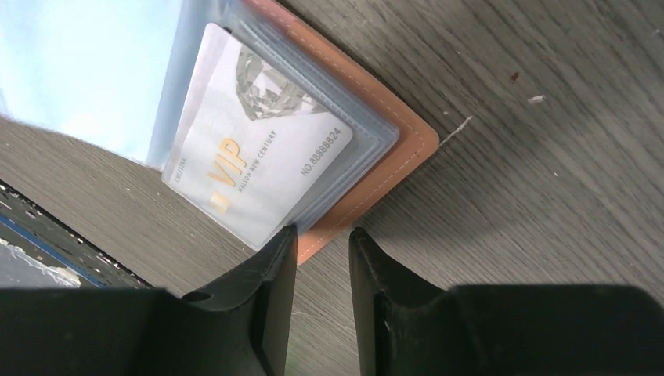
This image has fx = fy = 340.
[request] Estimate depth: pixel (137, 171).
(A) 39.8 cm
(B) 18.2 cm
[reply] B
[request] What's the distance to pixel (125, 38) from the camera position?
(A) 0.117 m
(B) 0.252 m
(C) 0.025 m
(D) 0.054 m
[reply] A
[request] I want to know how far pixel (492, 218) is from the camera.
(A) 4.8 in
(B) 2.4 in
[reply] A
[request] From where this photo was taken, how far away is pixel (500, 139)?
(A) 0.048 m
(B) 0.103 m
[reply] B
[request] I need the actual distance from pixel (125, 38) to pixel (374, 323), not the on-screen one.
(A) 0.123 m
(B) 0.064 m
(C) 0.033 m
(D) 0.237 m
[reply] A
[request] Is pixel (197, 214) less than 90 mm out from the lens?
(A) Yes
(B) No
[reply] B
